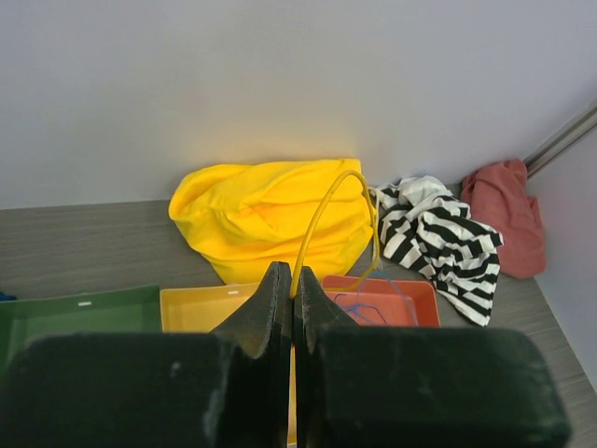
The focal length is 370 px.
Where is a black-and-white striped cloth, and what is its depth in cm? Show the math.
Pixel: (430, 235)
Edges: (372, 189), (497, 282)
Span in pixels = sqrt((497 - 372)^2 + (282 - 189)^2) = 156 px
Physical span: about 27.9 cm
Depth = focal length * physical span / span in pixels = 370 * 27.9 / 156 = 66.2 cm
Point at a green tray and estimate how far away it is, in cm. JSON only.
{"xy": [129, 310], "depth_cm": 49.8}
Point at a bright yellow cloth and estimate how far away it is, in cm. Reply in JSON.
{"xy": [243, 215], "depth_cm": 47.8}
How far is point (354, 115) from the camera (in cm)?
51.6
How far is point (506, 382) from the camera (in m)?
0.031
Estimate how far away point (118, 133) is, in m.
0.449
